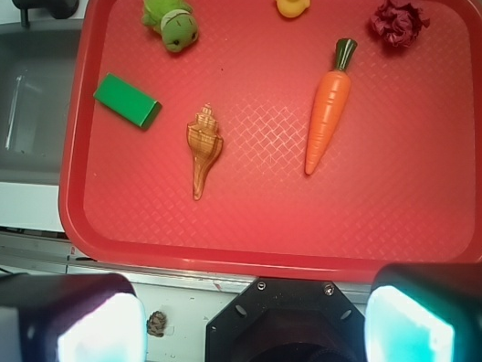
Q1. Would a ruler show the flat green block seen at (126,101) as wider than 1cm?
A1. yes

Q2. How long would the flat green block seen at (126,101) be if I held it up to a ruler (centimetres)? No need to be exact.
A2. approx. 6cm

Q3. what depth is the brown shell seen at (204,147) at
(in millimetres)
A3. approx. 273mm

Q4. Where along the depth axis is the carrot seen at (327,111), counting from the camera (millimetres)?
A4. approx. 276mm

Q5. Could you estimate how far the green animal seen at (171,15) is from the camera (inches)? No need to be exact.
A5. approx. 11in

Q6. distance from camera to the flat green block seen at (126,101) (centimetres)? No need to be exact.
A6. approx. 29cm

